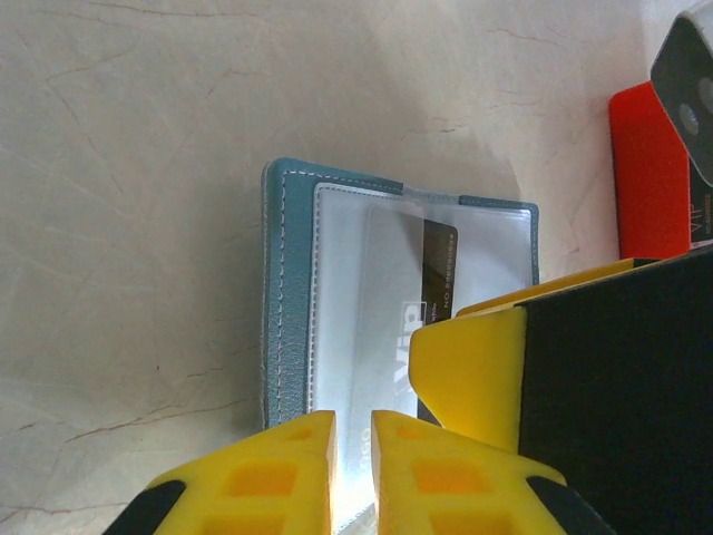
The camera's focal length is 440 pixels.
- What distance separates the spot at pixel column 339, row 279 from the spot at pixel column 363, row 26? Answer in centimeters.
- 8.9 cm
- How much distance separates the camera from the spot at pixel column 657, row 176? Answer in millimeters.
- 251 mm
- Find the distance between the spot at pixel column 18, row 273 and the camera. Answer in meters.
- 0.090 m
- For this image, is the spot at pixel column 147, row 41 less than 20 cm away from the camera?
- Yes
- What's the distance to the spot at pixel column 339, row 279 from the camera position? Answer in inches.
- 4.5 in
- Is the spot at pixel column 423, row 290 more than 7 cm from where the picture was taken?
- Yes
